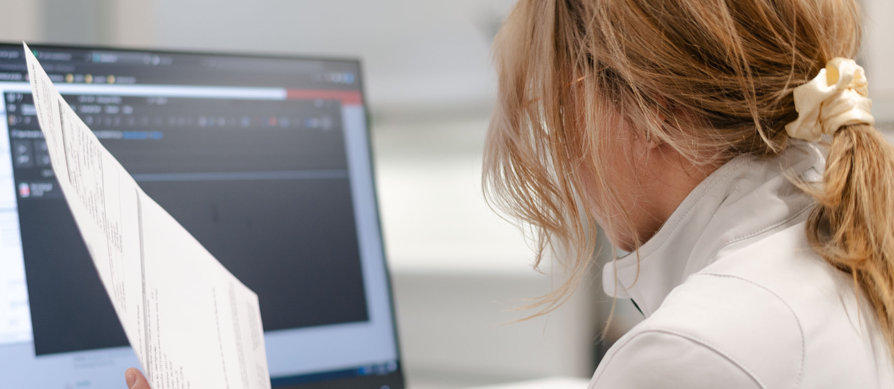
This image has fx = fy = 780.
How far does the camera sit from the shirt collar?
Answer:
535 millimetres
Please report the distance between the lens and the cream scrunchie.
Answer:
498 millimetres
